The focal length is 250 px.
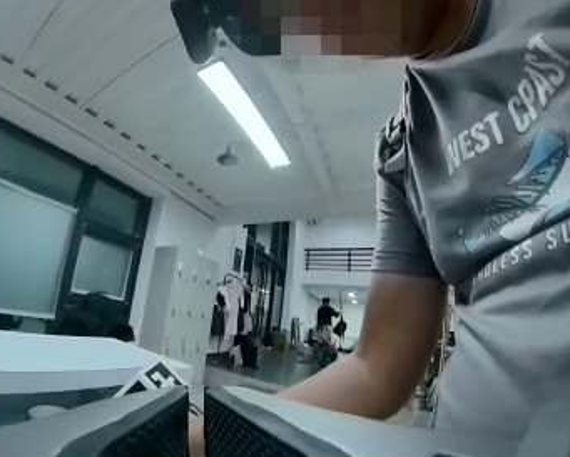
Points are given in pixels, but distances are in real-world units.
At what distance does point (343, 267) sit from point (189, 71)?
458.4 cm

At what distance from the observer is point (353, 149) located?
2.812 meters

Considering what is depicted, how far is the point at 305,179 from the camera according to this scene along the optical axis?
11.364ft

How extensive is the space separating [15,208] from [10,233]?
0.269 metres

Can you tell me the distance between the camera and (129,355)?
427 millimetres

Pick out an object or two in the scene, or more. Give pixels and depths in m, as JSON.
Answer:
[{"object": "microwave", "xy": [47, 370], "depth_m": 0.207}]

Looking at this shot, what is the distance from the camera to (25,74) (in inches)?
53.34

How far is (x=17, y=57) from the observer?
1.185 m

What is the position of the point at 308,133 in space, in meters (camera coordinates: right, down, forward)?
(0.238, -0.875, 2.385)

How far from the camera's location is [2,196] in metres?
1.437

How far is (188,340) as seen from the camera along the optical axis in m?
2.768

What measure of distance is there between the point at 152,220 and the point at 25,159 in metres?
1.750

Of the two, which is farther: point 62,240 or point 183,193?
point 183,193

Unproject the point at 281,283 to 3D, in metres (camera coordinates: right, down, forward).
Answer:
(-0.046, 1.219, 5.638)

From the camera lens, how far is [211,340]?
3673 millimetres

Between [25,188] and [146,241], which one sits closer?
[25,188]

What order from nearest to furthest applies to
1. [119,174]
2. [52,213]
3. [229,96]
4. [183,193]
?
[229,96], [52,213], [119,174], [183,193]

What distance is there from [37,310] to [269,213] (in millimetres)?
3404
